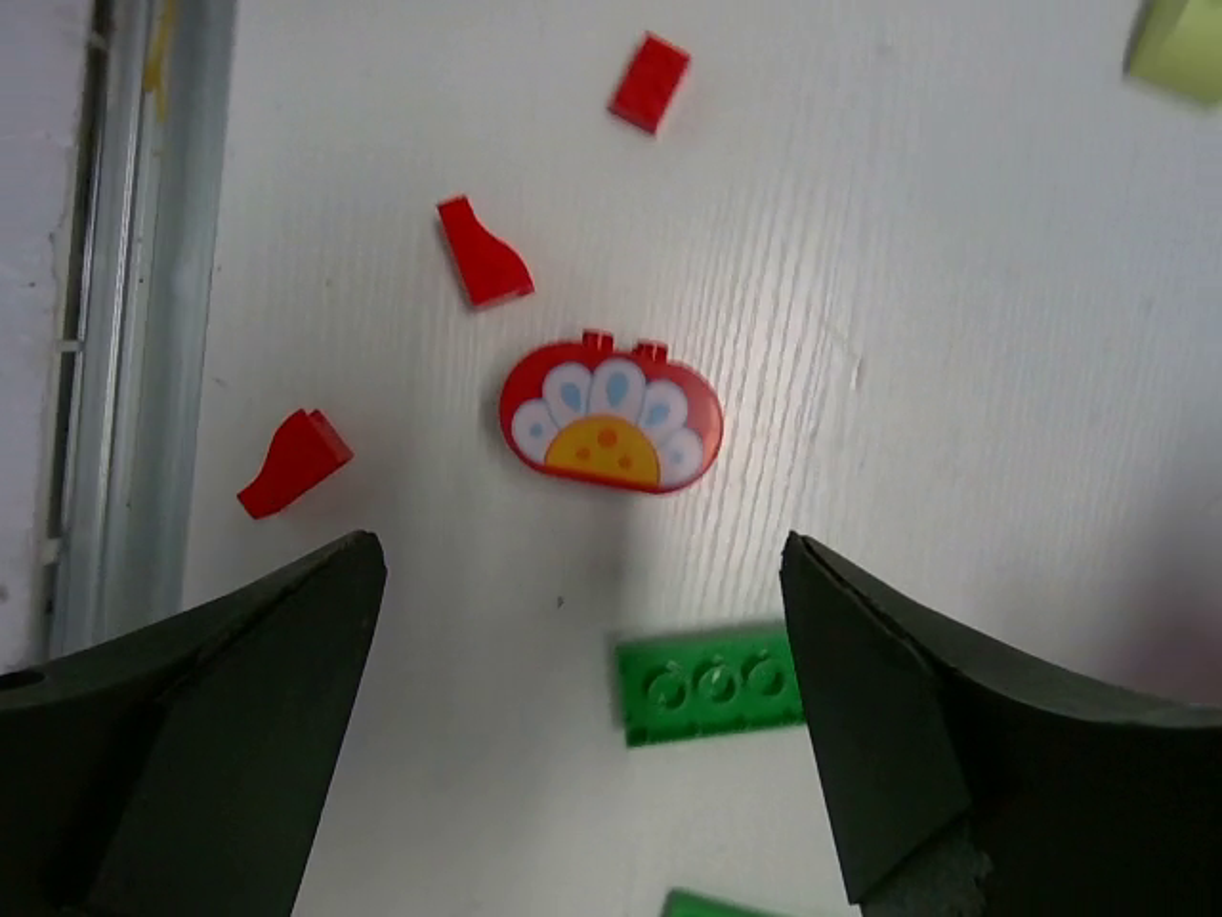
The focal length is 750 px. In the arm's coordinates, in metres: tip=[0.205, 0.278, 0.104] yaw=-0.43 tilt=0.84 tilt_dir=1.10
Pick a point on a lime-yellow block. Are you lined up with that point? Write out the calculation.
Lime-yellow block: pixel (1177, 52)
Where the gripper would land, going straight down: (579, 507)
Gap right in the image ≈ 0.186 m
Gap up in the image ≈ 0.145 m
Image right, in the arm's axes = (cos(yaw), sin(yaw)) = (cos(-0.43), sin(-0.43)) = (0.909, -0.417)
Image up, in the arm's axes = (-sin(yaw), cos(yaw)) = (0.417, 0.909)
Move = gap right × image right + gap up × image up = 0.186 × (0.909, -0.417) + 0.145 × (0.417, 0.909) = (0.230, 0.054) m
Target = tip + move = (0.205, 0.278) + (0.230, 0.054) = (0.435, 0.332) m
Length of the move = √(0.230² + 0.054²) = 0.236 m
Lined up (within 0.02 m)? 0.236 ≥ 0.02, so no
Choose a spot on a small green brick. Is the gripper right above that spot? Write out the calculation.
Small green brick: pixel (697, 686)
Where the gripper would land, going straight down: (579, 507)
Gap right in the image ≈ 0.038 m
Gap up in the image ≈ -0.056 m
Image right, in the arm's axes = (cos(yaw), sin(yaw)) = (cos(-0.43), sin(-0.43)) = (0.909, -0.417)
Image up, in the arm's axes = (-sin(yaw), cos(yaw)) = (0.417, 0.909)
Move = gap right × image right + gap up × image up = 0.038 × (0.909, -0.417) + (-0.056) × (0.417, 0.909) = (0.011, -0.067) m
Target = tip + move = (0.205, 0.278) + (0.011, -0.067) = (0.216, 0.211) m
Length of the move = √(0.011² + (-0.067)²) = 0.068 m
Lined up (within 0.02 m)? 0.068 ≥ 0.02, so no
